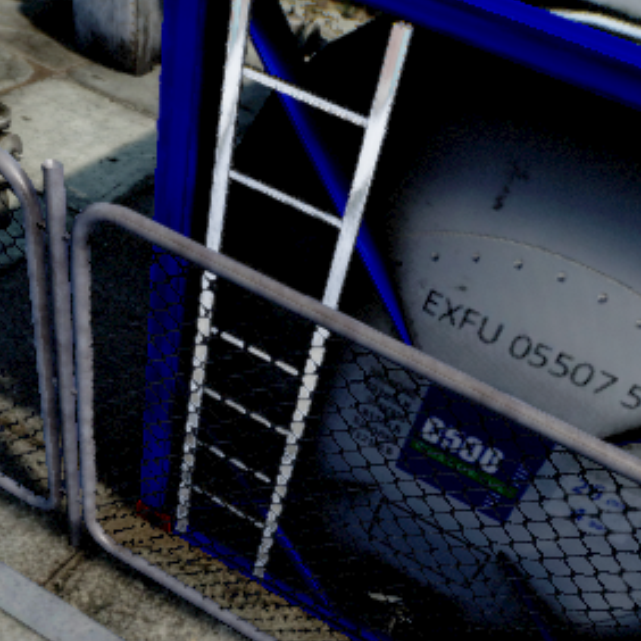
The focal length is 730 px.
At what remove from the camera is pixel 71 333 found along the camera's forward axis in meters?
2.92

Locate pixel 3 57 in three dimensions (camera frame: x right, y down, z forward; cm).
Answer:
(-338, -274, 811)

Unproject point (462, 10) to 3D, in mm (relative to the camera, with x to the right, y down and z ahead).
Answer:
(369, -789, 1981)

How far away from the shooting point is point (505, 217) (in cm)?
231

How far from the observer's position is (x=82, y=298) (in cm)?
272

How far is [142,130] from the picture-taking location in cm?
750

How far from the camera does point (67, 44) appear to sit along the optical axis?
8.71m

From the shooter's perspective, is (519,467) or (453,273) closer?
(453,273)

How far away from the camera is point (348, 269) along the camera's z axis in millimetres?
2649

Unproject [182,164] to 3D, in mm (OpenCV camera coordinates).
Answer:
(-487, -535, 2655)

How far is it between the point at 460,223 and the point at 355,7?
1027 cm

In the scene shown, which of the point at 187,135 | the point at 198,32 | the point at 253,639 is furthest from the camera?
the point at 253,639

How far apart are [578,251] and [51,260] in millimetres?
1809

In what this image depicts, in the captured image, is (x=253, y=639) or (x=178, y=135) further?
(x=253, y=639)

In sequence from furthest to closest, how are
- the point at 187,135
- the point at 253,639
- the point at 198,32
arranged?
the point at 253,639 > the point at 187,135 > the point at 198,32

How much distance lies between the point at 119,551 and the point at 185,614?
47 centimetres

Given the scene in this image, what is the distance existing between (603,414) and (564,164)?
2.67ft

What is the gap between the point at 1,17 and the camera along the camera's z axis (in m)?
8.92

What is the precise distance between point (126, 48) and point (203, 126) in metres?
6.21

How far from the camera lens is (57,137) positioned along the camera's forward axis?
23.2ft

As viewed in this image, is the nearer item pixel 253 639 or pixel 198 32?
pixel 198 32

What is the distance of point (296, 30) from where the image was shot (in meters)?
7.66

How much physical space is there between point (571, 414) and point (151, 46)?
24.1ft
